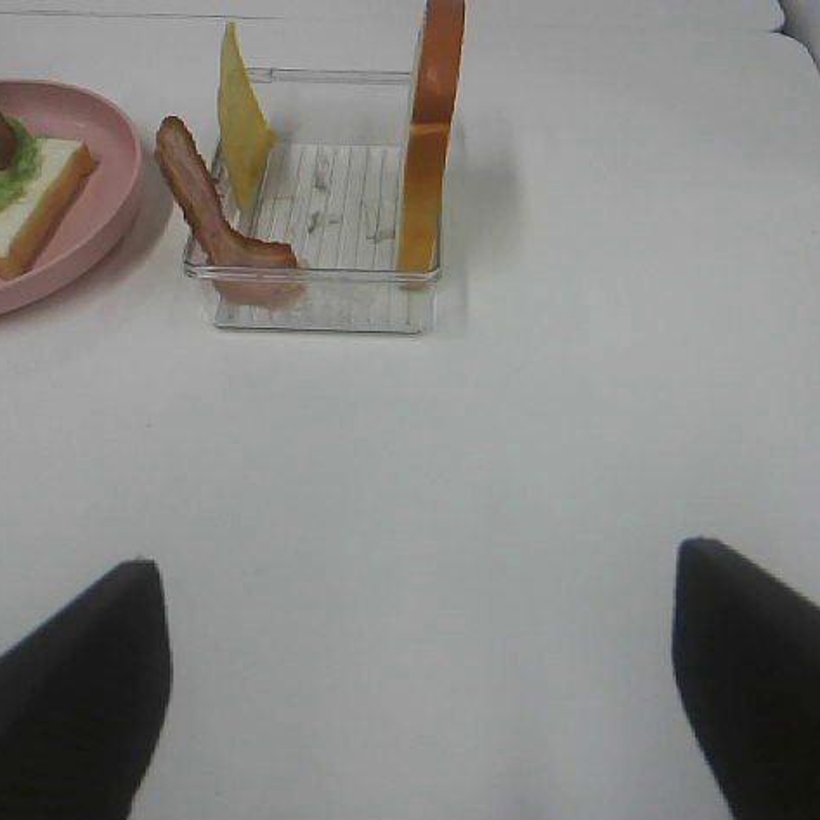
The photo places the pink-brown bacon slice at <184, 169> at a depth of 0.44 meters.
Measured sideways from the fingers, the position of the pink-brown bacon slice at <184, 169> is 0.11 meters left.
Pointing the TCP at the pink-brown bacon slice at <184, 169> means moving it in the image up.
